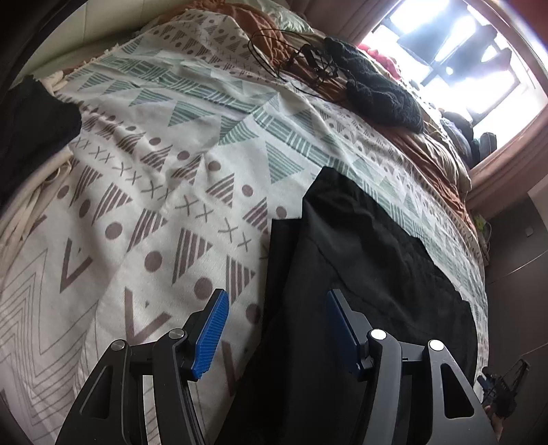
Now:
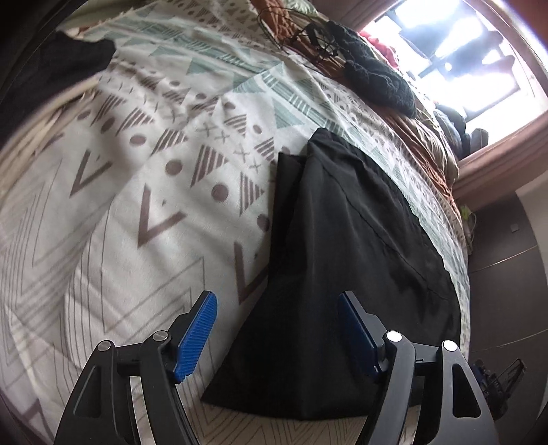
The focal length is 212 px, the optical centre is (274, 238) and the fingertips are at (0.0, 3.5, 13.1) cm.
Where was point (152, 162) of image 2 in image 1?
[129, 259]
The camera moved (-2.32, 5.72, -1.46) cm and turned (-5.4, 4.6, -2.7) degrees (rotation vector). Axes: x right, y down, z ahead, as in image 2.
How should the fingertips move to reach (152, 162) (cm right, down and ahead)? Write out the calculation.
Same point in image 1: (129, 259)
Lens distortion: too large to triangulate
Estimated depth ≈ 13.7 cm
Right of the camera ≈ -9.5 cm
Down from the camera ≈ -5.9 cm
From the fingertips = (right, down, depth) - fingertips = (-9.5, -5.9, 13.7) - (0.0, 3.5, 13.1) = (-9.5, -9.4, 0.6) cm
Is that point where the fingertips would close? no
